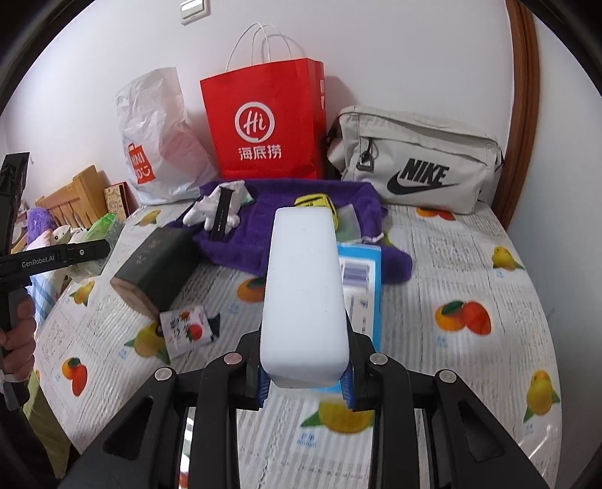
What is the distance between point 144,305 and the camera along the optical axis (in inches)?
9.03

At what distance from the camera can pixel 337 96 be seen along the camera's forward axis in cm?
42.7

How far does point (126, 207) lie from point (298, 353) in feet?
3.28

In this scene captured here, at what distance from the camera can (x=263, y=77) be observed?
323 millimetres

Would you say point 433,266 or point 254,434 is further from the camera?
point 433,266

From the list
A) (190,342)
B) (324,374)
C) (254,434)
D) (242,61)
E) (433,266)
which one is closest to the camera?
(324,374)

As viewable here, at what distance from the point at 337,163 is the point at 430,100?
28.1 centimetres

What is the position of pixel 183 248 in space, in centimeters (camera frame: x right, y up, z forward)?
(-16.8, 1.0, 28.6)

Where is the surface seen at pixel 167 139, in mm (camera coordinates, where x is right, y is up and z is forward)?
(-288, 243, 377)

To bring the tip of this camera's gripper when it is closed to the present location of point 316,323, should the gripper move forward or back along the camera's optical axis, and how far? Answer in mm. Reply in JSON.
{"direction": "back", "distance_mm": 43}

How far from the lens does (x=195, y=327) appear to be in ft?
0.79

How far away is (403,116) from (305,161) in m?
0.21

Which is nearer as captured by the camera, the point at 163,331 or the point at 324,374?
the point at 324,374

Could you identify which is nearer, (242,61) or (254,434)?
(254,434)

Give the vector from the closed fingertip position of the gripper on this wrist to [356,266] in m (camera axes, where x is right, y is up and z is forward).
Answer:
(0.048, 0.026, 0.097)

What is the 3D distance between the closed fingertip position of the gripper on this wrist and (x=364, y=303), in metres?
0.08

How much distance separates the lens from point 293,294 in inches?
3.75

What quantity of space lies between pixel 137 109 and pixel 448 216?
0.68 metres

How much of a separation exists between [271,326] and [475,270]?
0.33m

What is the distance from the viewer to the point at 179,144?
406 millimetres

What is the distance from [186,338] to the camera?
232 millimetres

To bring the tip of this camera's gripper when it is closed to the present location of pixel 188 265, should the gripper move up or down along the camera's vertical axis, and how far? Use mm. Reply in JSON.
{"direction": "up", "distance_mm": 23}

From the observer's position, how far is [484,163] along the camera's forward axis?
0.33 metres

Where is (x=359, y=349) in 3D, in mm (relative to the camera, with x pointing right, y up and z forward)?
(22, -38, 87)

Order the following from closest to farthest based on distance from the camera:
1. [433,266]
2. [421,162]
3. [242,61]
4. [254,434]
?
[254,434]
[433,266]
[421,162]
[242,61]

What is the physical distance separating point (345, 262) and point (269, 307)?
0.15 metres

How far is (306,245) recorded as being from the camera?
113mm
